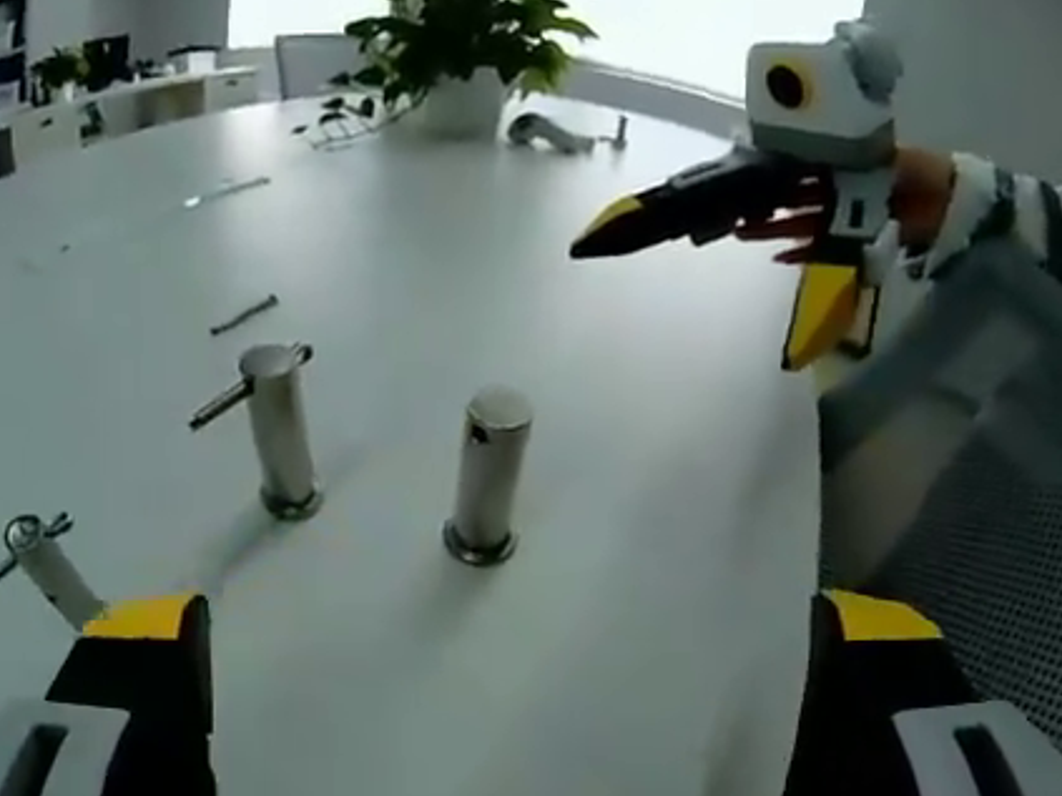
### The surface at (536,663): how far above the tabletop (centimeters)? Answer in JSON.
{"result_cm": 0.0}

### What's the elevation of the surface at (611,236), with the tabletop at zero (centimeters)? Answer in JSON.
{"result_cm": 7.1}

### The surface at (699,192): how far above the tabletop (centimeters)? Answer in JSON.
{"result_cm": 10.5}

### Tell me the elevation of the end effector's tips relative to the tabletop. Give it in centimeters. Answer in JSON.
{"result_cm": 4.8}

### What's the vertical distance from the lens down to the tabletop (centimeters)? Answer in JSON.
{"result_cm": 16.1}

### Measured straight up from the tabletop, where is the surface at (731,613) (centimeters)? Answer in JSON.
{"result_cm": 0.0}

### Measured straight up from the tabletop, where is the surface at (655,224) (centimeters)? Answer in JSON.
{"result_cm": 8.2}

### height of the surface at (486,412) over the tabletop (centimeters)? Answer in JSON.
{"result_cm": 6.4}

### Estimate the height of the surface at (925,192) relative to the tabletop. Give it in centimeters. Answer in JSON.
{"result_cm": 15.1}

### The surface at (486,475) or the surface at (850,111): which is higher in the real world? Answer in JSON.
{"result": "surface at (850,111)"}

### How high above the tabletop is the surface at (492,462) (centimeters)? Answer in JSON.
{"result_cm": 5.0}

